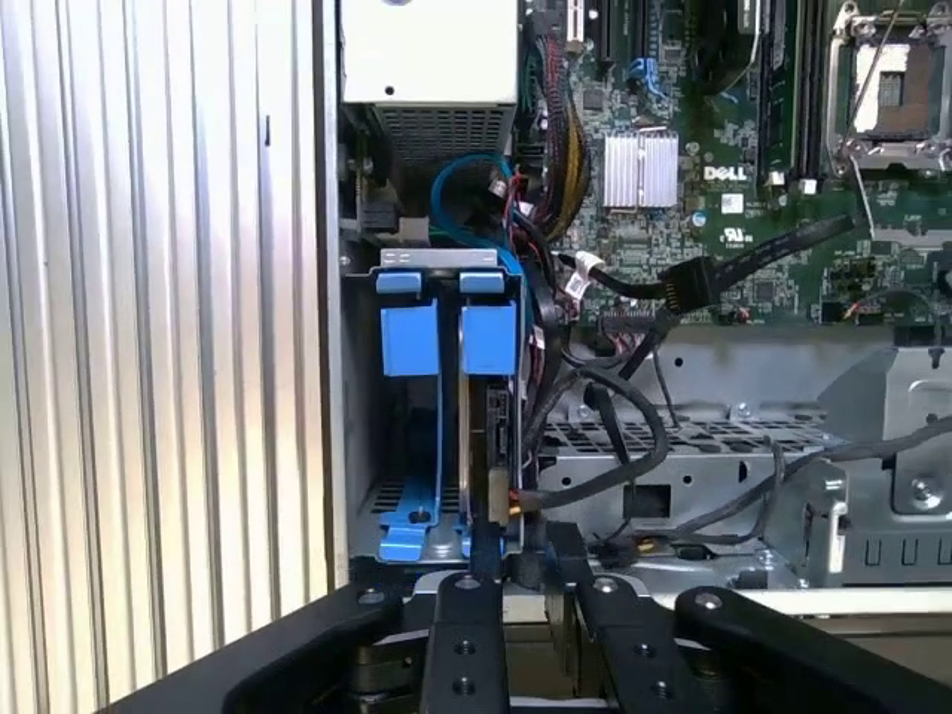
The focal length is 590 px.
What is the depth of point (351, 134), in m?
0.224
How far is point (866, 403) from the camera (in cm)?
30.3
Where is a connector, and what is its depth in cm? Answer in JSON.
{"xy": [689, 283], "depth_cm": 16.2}
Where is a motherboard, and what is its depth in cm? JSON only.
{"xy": [762, 164], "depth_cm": 34.8}
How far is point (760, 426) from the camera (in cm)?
36.0
